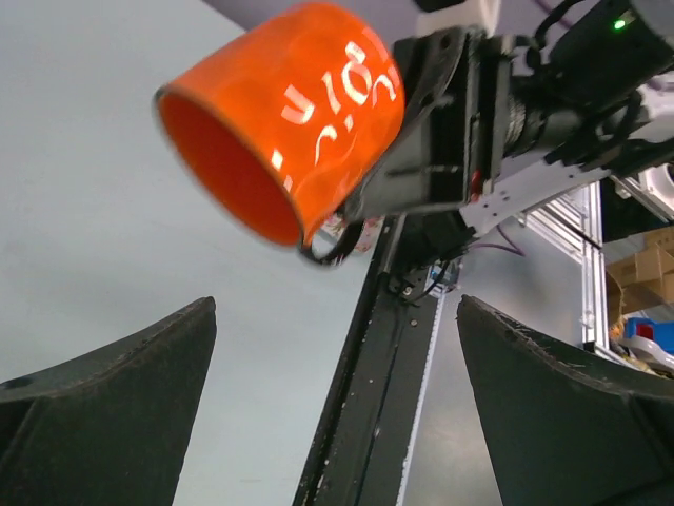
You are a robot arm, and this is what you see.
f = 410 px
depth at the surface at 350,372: 604 mm
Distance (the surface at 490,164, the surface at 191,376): 200 mm
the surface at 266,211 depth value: 202 mm
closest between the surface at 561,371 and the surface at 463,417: the surface at 561,371
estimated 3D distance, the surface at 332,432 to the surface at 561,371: 526 mm
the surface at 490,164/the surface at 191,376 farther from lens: the surface at 490,164
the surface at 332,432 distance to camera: 556 mm
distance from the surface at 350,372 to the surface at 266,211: 448 mm
